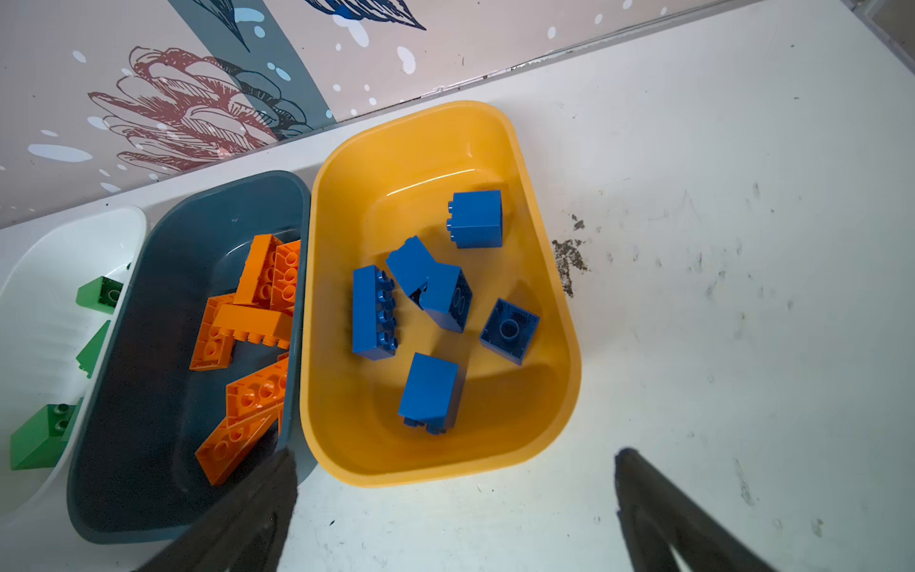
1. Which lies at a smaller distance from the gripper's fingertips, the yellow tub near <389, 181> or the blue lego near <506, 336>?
blue lego
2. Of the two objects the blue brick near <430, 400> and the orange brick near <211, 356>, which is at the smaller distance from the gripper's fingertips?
blue brick
